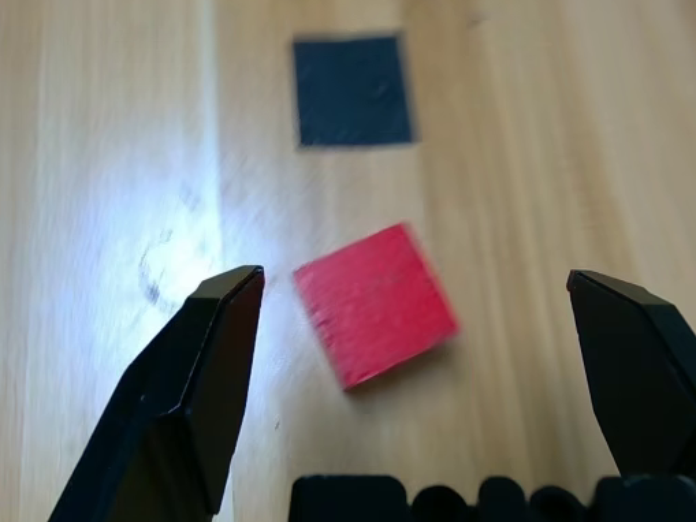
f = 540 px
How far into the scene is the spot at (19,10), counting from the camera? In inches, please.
I'd estimate 9.2 in.
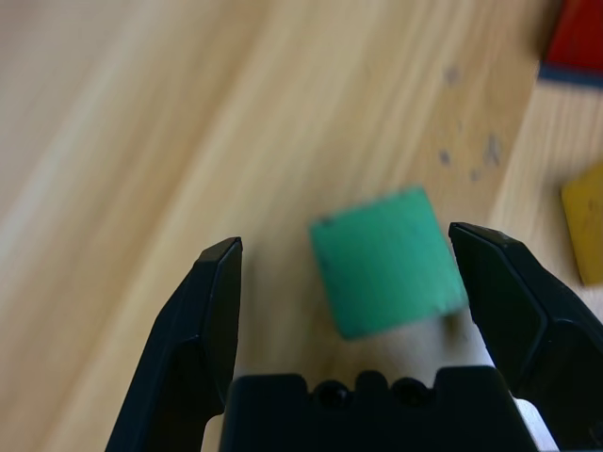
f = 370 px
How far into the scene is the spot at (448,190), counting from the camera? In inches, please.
I'd estimate 6.2 in.
